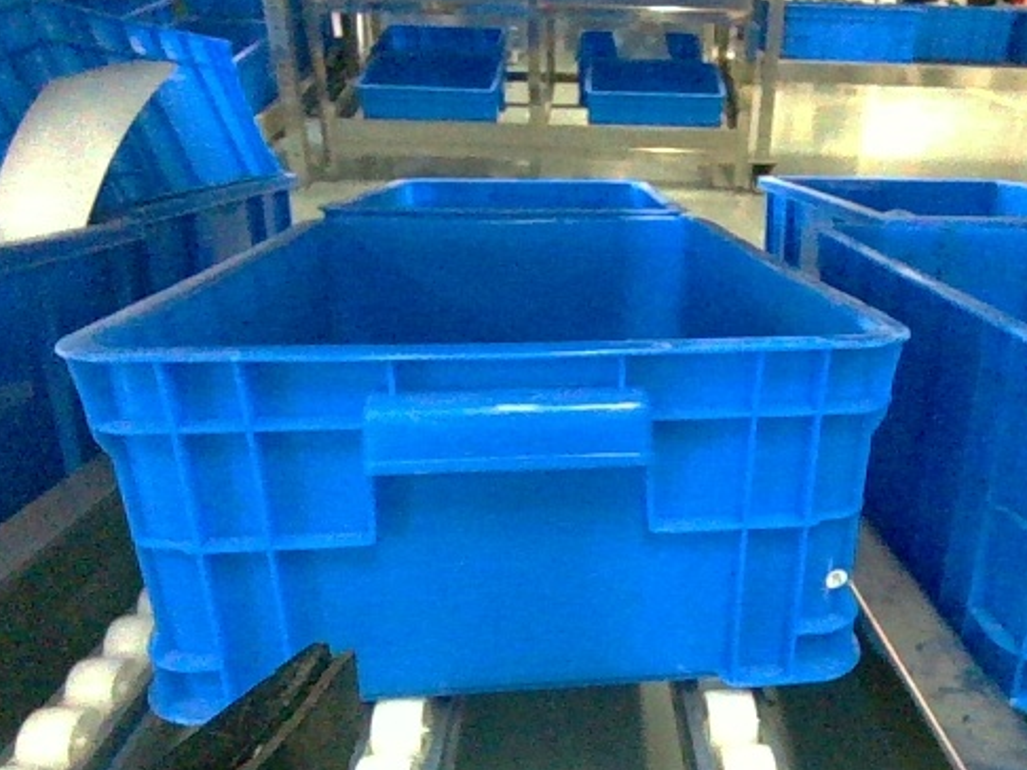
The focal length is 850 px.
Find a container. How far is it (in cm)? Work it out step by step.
Location: (482, 455)
Edge pixels: (119, 478), (871, 430)
Size in the image = √((871 − 119)² + (478 − 430)²) = 754 px
Actual size ≈ 28.8 cm
Depth = focal length × actual size ÷ size in the image = 850 × 28.8 ÷ 754 = 32.5 cm
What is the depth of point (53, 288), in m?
0.545
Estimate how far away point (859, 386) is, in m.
0.332
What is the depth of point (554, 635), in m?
0.362
